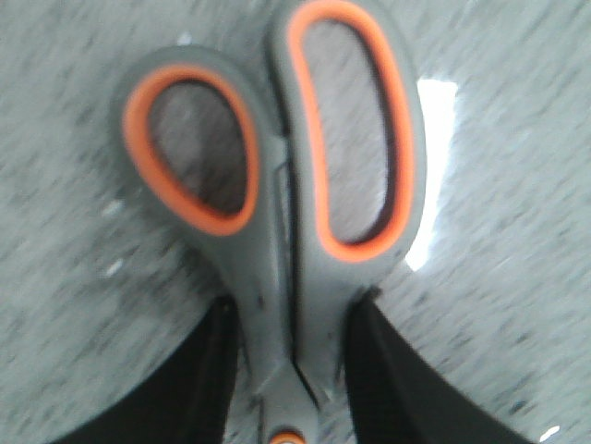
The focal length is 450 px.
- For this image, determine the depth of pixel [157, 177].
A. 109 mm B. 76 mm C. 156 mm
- A.
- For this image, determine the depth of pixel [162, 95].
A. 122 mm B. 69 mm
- A.
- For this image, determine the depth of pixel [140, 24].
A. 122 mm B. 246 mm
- A.
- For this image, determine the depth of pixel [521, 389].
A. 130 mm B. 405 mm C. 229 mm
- A.
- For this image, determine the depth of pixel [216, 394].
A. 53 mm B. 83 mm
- B.
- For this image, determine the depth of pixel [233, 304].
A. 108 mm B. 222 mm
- A.
